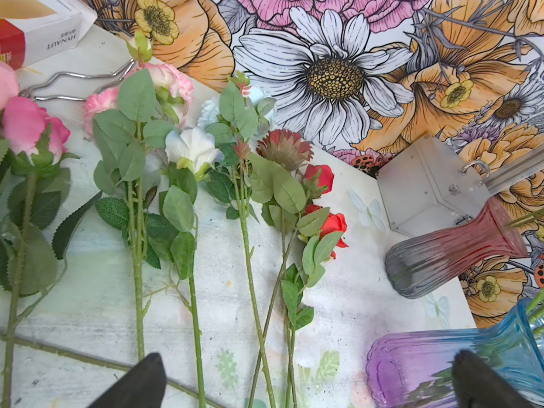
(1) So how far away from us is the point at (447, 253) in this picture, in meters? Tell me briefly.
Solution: 0.465 m or so.
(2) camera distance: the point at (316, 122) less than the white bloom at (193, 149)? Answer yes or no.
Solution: No.
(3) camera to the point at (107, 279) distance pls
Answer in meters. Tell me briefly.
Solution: 0.298 m, roughly.
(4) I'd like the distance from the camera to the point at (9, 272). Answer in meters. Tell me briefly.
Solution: Around 0.261 m.
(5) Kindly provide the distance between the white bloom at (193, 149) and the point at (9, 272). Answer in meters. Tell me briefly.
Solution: approx 0.186 m
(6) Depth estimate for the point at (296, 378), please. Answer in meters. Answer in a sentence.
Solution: It's about 0.344 m away.
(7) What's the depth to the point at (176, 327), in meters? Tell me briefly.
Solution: 0.307 m.
